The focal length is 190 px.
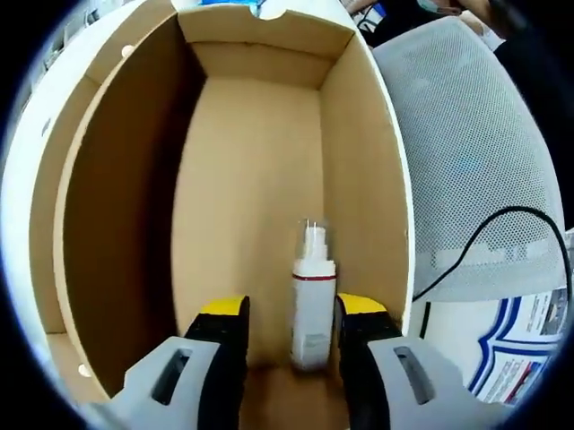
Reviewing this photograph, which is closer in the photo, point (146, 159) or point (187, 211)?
point (146, 159)

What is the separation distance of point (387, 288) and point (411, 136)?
236mm

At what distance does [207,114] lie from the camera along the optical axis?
144mm

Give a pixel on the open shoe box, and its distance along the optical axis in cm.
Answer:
[360,179], 11.2 cm

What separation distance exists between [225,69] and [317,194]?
159mm

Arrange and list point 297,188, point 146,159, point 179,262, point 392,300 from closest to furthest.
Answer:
1. point 392,300
2. point 146,159
3. point 179,262
4. point 297,188

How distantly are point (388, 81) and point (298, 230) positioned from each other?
0.990 ft

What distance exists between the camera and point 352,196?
0.392ft

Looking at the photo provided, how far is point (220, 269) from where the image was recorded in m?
0.132

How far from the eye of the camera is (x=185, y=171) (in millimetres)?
132

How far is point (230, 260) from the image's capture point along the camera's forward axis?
5.33 inches

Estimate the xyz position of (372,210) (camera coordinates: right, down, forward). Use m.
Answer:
(0.044, -0.001, 0.099)

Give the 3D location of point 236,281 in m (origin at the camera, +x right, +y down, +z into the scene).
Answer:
(-0.044, 0.053, 0.134)

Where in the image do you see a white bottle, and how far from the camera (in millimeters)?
(312,309), 117 millimeters

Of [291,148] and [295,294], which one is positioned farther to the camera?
[291,148]

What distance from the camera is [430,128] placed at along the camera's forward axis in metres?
0.191

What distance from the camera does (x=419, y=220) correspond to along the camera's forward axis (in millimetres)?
208

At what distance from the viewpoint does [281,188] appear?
155 millimetres

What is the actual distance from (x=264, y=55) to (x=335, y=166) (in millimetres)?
127
